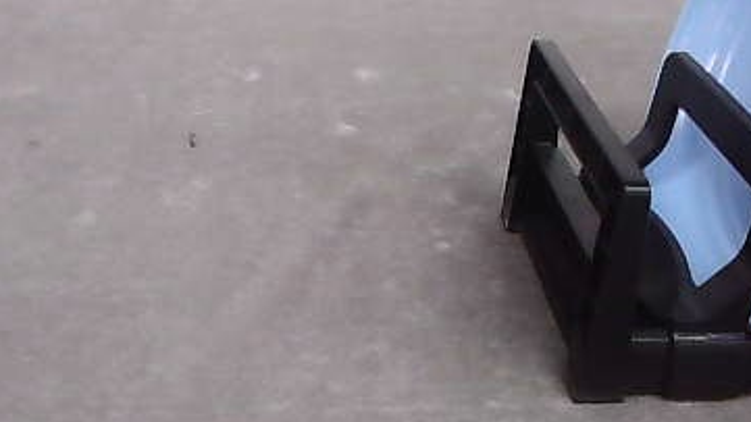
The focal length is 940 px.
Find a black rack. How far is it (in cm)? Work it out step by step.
Position in the image: (645, 331)
Edge pixels: (722, 86), (722, 398)
Apparent size = 398 − 86 = 312 px
Actual size ≈ 10.6 cm
Depth = focal length × actual size ÷ apparent size = 940 × 10.6 ÷ 312 = 31.9 cm
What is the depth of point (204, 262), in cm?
37.4
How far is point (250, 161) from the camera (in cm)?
45.0
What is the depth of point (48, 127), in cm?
47.6
